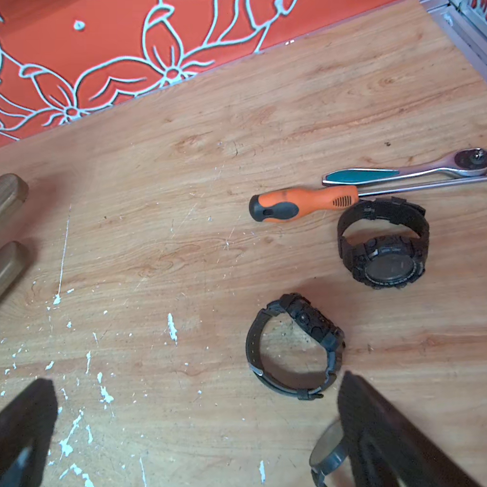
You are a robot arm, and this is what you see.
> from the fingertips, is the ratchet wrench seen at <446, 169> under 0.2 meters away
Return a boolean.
False
